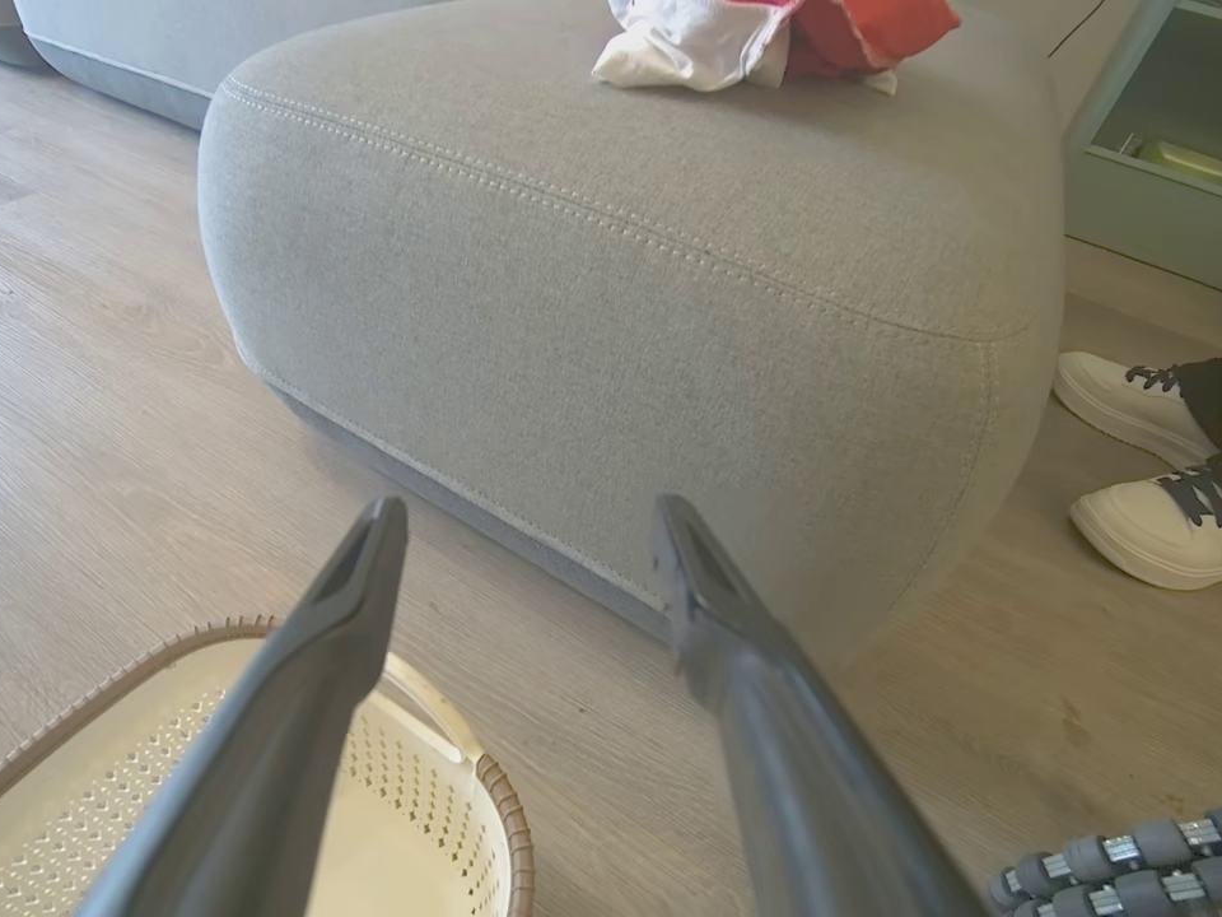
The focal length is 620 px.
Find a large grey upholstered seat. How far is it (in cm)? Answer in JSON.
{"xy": [605, 294], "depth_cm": 30.6}
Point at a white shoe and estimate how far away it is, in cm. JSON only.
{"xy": [1125, 399], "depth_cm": 75.1}
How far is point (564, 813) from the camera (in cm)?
41.3
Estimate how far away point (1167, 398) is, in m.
0.722
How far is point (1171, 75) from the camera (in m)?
1.101
